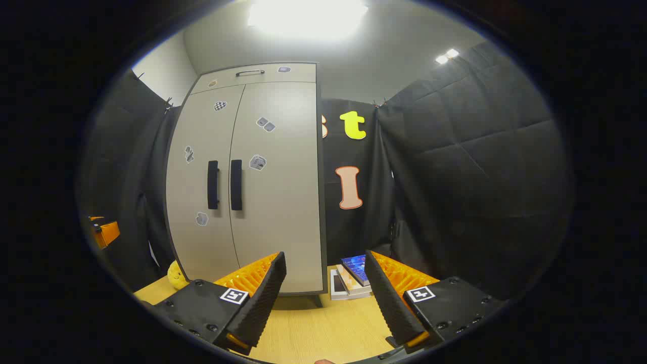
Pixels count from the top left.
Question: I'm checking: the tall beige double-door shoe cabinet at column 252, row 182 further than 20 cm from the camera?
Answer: Yes.

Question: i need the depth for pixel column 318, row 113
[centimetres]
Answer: 45.5 cm.

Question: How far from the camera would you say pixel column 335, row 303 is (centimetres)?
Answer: 52.2 cm.

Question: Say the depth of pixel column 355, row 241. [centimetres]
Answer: 114.5 cm.

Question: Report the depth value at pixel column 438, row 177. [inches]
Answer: 27.3 in.

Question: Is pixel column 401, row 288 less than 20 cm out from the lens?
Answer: Yes.

